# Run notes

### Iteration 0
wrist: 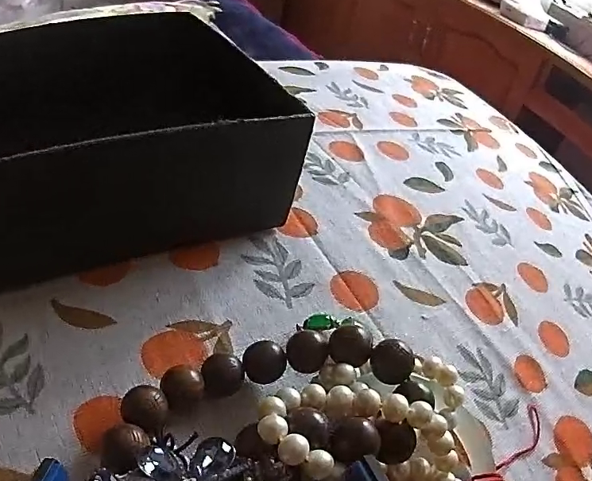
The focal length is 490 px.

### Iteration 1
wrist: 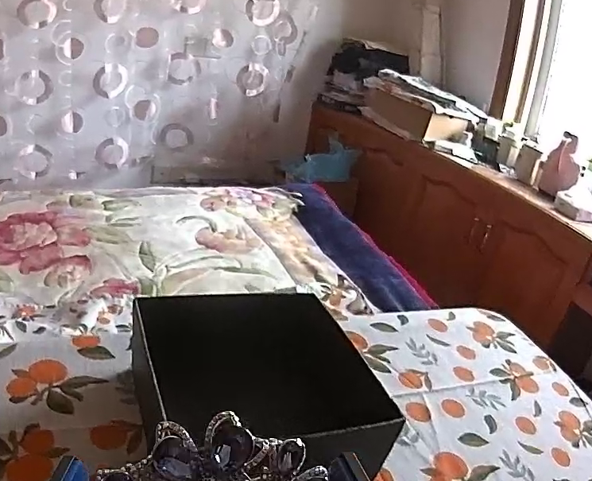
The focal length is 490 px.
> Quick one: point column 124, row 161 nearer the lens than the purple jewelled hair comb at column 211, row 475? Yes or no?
no
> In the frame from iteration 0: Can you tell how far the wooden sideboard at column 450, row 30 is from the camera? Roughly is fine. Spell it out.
one hundred thirty-two centimetres
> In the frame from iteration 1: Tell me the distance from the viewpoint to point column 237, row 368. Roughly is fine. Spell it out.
thirty-two centimetres
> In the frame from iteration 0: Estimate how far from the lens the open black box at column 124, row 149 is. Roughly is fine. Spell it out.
fourteen centimetres
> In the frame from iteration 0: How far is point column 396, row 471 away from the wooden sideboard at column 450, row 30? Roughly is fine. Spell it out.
one hundred forty-five centimetres
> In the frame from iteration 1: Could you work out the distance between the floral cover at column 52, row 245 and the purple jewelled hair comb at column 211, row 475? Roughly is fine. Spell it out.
one hundred two centimetres
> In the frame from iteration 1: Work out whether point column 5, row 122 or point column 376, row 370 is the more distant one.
point column 5, row 122
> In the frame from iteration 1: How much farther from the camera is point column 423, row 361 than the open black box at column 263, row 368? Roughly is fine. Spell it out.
seven centimetres
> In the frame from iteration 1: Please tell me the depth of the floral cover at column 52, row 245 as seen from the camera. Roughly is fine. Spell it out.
ninety-eight centimetres
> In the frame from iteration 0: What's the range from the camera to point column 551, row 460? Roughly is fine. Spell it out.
sixteen centimetres
